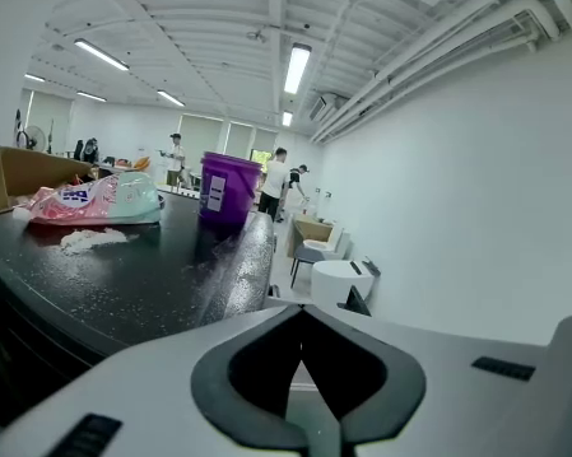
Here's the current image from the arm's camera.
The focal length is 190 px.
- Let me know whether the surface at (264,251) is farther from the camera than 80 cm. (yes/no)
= no
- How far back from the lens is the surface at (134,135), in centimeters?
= 377
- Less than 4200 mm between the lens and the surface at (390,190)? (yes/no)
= yes
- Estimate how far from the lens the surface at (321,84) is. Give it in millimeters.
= 2536
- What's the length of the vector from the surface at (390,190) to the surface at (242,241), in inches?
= 79
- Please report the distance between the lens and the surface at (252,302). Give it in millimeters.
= 220
